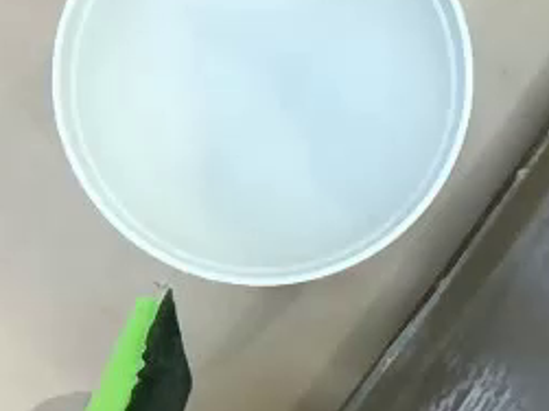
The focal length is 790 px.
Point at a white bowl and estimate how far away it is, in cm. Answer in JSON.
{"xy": [265, 53], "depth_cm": 25.7}
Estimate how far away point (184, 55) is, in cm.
25.4
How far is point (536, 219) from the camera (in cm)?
25.7
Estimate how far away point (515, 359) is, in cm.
24.9
